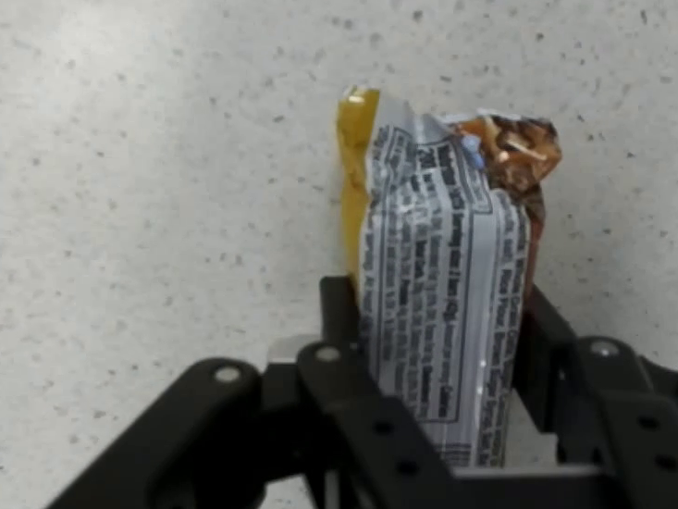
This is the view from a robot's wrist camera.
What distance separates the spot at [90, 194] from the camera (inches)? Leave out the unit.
7
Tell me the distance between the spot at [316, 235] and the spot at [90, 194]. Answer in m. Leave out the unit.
0.06
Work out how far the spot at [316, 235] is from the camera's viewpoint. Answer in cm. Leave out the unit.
18
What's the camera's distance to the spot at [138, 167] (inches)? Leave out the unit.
7
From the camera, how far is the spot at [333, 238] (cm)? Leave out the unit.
18
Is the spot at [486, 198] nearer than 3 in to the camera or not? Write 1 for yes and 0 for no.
0
